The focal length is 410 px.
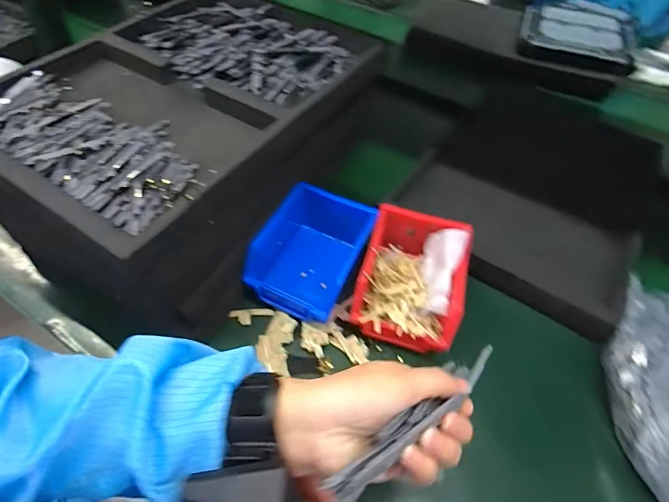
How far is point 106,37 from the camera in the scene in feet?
1.601

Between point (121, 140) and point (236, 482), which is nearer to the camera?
point (236, 482)

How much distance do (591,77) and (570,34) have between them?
0.121m

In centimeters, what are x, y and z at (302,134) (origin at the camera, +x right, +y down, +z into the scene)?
(-3.6, -12.6, 44.6)

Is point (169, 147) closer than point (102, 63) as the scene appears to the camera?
Yes

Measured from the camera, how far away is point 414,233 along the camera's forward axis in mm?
505

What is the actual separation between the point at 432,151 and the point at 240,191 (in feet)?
1.190

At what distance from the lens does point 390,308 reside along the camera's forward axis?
449 mm

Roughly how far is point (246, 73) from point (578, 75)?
2.409ft

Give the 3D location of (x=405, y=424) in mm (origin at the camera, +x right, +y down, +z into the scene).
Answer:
(44, 110, 265)

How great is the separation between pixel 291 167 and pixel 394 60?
60.6 cm

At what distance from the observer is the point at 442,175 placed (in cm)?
61.6

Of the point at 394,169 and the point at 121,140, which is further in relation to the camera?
the point at 394,169

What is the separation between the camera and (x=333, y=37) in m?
0.548

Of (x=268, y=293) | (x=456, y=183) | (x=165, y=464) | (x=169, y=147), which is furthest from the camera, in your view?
(x=456, y=183)

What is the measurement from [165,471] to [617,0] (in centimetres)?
151.7

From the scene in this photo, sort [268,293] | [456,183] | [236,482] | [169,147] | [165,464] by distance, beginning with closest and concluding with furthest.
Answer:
[236,482], [165,464], [169,147], [268,293], [456,183]

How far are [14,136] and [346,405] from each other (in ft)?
1.312

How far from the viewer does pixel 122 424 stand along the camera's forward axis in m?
0.265

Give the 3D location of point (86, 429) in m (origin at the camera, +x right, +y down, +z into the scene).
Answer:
(-0.162, 0.117, 0.260)

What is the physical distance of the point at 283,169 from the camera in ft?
1.461

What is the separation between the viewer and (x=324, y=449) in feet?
0.846

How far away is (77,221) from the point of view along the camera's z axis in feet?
1.014
